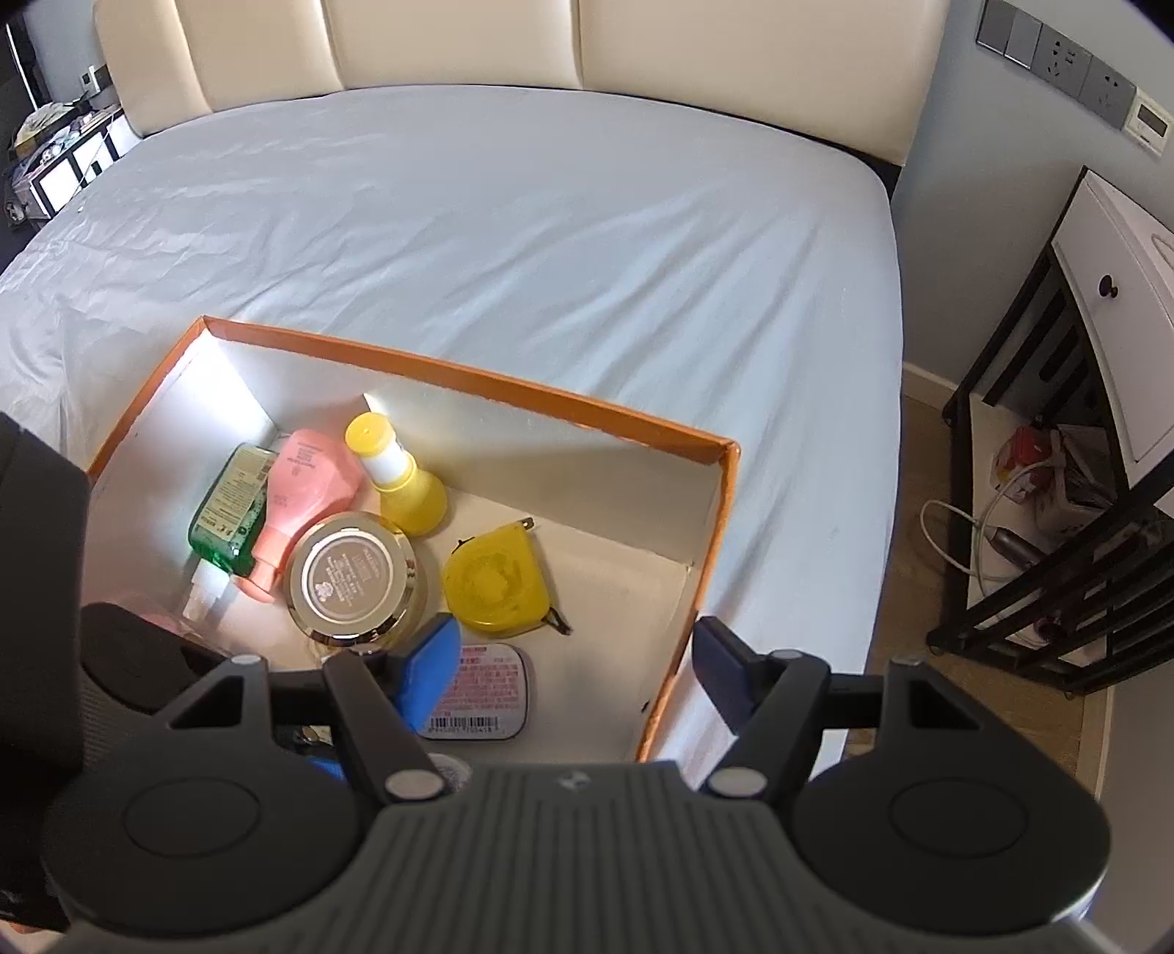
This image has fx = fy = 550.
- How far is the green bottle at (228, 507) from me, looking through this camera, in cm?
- Somewhere near 28.8 centimetres.
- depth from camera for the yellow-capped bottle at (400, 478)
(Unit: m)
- Roughly 0.273 metres.
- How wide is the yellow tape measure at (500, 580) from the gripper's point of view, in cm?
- The yellow tape measure at (500, 580): about 5.2 centimetres.
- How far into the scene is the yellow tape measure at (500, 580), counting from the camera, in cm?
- About 26.7 centimetres.
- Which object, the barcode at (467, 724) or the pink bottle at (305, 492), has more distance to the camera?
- I think the pink bottle.
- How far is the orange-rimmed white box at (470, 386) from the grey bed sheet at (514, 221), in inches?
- I get 13.5 inches.
